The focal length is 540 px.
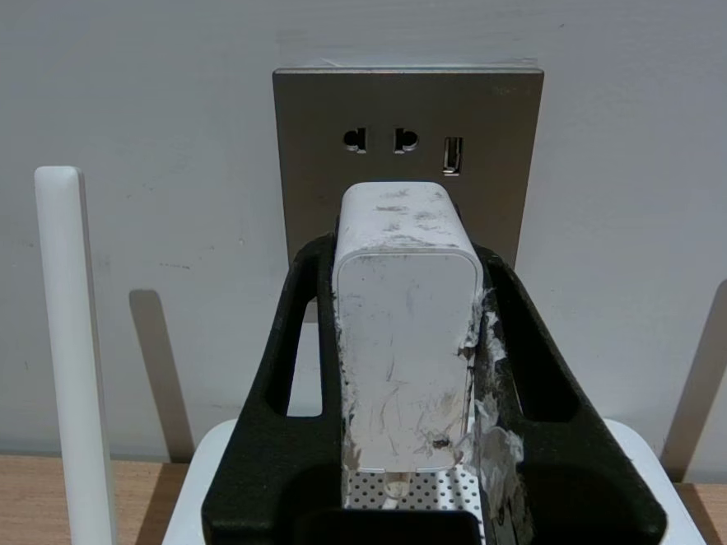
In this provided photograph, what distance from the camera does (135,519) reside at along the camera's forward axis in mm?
256

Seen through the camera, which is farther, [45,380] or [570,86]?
[45,380]

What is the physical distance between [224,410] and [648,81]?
0.235m

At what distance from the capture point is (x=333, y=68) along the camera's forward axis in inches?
7.74

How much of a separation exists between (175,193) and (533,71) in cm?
14.8

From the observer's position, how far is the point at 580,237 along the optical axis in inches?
8.79

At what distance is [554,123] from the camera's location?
20.6 cm

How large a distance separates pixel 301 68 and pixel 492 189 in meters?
0.084

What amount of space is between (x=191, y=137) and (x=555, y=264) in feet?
0.519

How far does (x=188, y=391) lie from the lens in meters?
0.270

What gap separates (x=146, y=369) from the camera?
266mm

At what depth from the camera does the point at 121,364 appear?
26.4 cm

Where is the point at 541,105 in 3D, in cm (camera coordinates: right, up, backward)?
(6.6, 6.2, -20.3)

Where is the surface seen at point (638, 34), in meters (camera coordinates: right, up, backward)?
(0.096, 0.083, -0.192)

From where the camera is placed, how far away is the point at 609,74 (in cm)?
19.7
